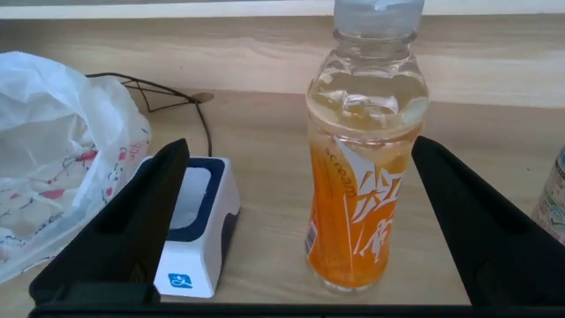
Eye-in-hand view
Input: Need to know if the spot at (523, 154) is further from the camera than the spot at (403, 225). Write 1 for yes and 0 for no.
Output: 1
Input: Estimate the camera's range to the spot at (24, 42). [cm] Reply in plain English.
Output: Somewhere near 65.0 cm.
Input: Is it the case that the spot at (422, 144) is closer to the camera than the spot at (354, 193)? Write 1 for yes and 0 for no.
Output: 1
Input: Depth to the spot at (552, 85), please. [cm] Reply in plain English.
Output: Estimated at 42.8 cm.
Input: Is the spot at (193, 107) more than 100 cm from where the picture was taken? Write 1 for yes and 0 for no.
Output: 0
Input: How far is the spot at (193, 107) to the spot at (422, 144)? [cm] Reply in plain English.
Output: It comes to 49.8 cm.
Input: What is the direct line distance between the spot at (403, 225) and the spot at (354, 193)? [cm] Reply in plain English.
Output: Looks like 16.7 cm.
